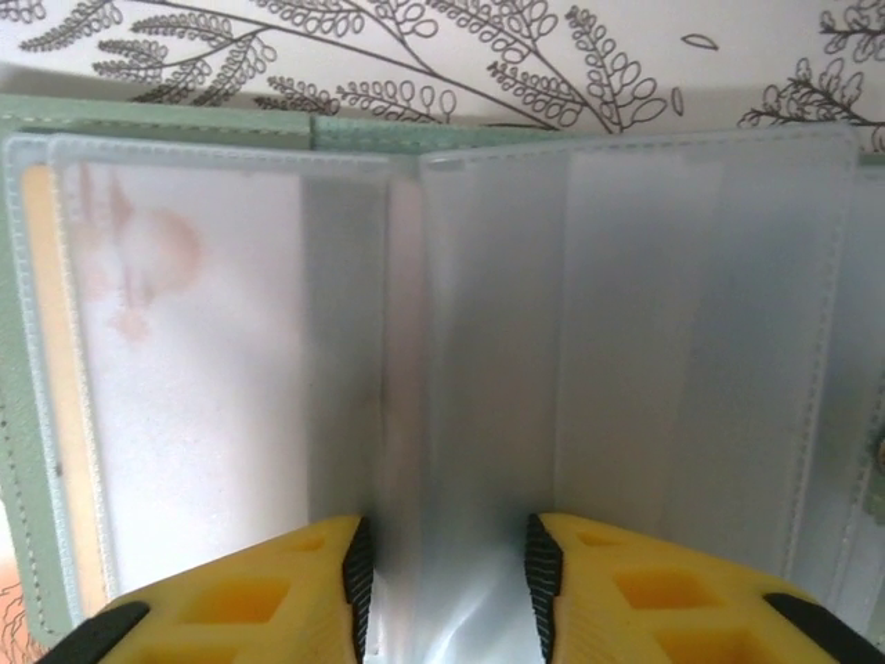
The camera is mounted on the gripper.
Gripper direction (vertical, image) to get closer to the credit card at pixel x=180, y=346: up.
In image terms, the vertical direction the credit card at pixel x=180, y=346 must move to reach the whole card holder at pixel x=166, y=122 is up.
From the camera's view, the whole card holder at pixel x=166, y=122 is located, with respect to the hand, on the left.
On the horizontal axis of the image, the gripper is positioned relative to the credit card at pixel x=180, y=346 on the right.
